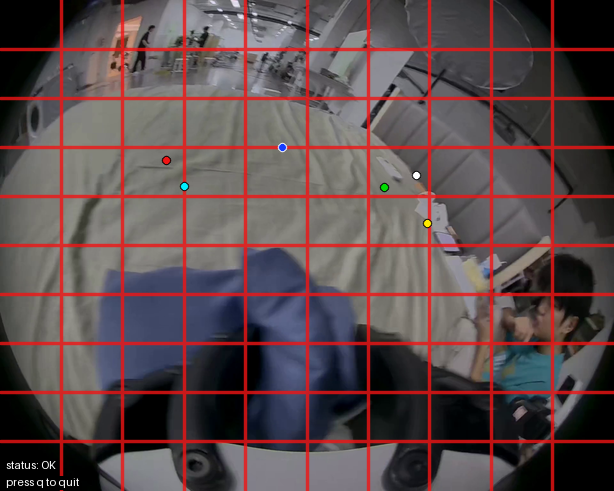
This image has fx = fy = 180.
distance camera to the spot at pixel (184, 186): 22 cm
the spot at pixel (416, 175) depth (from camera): 81 cm
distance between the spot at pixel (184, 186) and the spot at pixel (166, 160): 8 cm
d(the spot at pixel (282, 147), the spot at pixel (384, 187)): 37 cm
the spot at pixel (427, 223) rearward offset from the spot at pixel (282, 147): 21 cm
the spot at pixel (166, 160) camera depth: 23 cm
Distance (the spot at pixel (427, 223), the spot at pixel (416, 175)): 36 cm
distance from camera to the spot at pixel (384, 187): 57 cm
